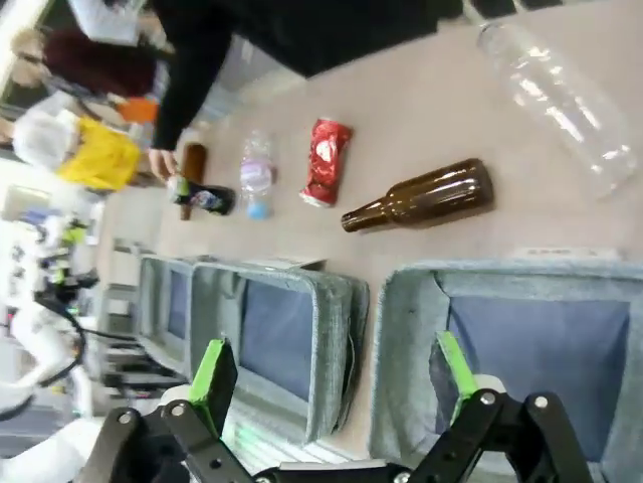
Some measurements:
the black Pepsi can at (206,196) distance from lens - 69 cm
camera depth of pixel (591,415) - 26 cm
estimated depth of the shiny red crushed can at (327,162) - 51 cm
